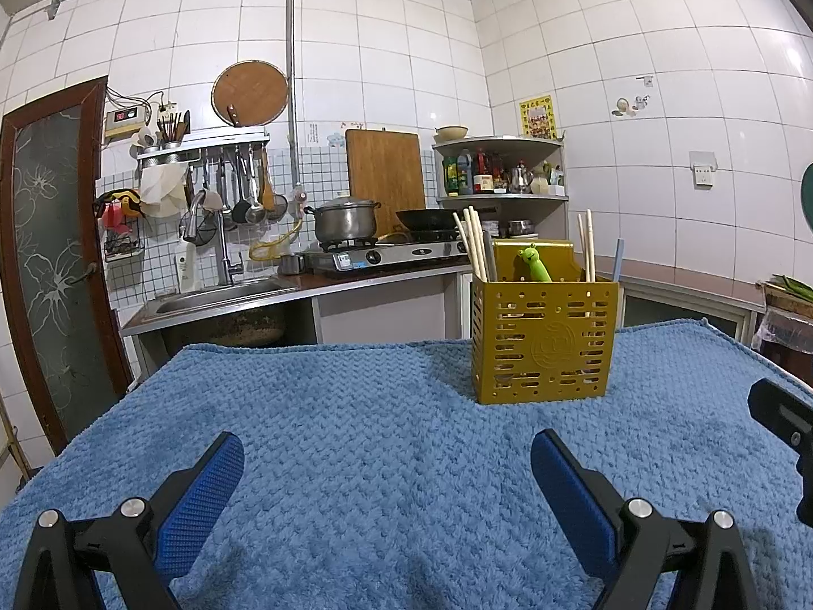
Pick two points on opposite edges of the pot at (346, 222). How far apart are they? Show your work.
Actual span ~ 16.3 cm
Edges: (341, 197), (346, 240)
Span in pixels = sqrt((346 - 341)**2 + (240 - 197)**2) = 43 px
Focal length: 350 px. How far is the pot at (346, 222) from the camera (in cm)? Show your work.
Depth = focal length * actual span / span in pixels = 350 * 16.3 / 43 = 132.7 cm
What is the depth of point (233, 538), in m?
0.195
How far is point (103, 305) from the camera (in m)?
1.158
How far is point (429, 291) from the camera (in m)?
1.357
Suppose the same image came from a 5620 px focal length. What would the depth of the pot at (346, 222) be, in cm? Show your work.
Depth = focal length * actual span / span in pixels = 5620 * 16.3 / 43 = 2130.4 cm
